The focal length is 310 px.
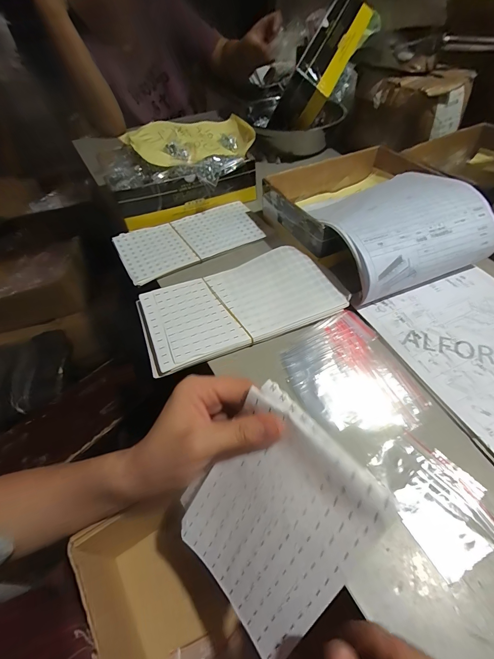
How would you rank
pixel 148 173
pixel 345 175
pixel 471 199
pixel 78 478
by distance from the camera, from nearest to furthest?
1. pixel 78 478
2. pixel 471 199
3. pixel 148 173
4. pixel 345 175

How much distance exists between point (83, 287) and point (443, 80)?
112.4 cm

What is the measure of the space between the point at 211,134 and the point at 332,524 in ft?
2.140

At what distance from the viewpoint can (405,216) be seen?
0.385 meters

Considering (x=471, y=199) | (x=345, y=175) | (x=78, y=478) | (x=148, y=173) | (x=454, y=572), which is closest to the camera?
(x=454, y=572)

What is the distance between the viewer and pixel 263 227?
544mm

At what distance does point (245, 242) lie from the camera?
50.8cm

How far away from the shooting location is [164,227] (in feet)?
1.738

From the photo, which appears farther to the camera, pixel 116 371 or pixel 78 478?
pixel 116 371

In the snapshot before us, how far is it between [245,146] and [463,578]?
2.136ft

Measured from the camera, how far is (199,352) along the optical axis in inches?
13.92

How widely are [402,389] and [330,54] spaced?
631 millimetres

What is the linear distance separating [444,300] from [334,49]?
525 millimetres

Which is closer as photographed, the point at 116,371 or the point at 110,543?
the point at 110,543

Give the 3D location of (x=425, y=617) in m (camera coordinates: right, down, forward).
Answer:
(0.129, 0.208, 0.206)

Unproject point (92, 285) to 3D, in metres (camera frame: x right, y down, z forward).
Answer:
(-0.540, -0.150, 1.115)

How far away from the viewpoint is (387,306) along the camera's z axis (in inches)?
15.55

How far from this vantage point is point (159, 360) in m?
0.350

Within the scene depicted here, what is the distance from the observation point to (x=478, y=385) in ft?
1.036

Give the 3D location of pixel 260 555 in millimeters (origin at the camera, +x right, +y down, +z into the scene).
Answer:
(11, 174, 229)

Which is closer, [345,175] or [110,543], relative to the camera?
[110,543]

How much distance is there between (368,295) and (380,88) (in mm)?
489

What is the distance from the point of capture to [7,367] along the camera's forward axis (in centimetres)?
67.7
